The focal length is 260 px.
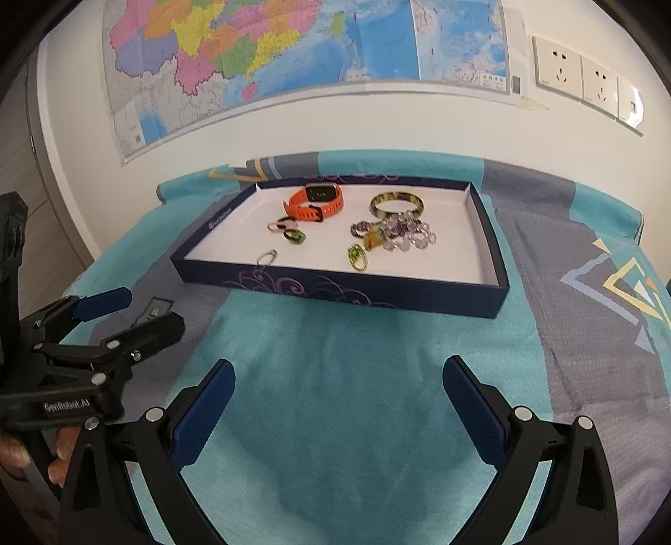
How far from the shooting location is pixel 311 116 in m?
0.339

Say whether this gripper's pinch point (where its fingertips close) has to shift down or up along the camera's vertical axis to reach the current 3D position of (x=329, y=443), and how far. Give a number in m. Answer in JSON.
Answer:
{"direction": "down", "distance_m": 0.046}

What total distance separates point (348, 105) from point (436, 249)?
0.266 m

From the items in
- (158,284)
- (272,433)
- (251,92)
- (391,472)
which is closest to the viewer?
(391,472)

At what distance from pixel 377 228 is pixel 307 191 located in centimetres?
13.2

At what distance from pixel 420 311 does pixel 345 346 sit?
0.059 meters

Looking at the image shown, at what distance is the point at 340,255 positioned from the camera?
0.232 metres

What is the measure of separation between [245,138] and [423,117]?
30.9cm

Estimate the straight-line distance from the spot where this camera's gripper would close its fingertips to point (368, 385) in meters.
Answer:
0.029

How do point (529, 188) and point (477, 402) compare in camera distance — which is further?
point (529, 188)

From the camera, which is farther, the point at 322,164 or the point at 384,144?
the point at 322,164

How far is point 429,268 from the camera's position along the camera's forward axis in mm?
205

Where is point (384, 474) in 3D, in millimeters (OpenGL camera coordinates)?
(24, -93, -103)

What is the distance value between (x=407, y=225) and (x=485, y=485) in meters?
0.219

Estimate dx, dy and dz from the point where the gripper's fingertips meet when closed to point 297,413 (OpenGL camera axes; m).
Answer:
(-0.024, -0.035, -0.005)

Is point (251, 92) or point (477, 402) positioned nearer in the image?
point (477, 402)

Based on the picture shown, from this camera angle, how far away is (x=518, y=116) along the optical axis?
0.778 ft

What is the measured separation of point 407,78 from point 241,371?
1.313ft

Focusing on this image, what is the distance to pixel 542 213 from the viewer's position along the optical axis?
24.8 centimetres

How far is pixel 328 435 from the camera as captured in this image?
0.123m

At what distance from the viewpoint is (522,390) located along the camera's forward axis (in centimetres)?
11.7

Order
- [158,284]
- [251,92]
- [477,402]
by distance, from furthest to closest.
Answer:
1. [251,92]
2. [158,284]
3. [477,402]

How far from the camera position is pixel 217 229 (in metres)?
0.282

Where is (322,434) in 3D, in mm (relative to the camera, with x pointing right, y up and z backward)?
(-8, -79, -124)

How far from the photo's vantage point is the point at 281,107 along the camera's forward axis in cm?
33.7

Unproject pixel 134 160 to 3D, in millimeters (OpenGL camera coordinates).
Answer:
(-565, 358, -480)

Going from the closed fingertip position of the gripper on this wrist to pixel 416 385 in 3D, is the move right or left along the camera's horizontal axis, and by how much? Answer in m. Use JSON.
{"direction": "right", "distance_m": 0.044}
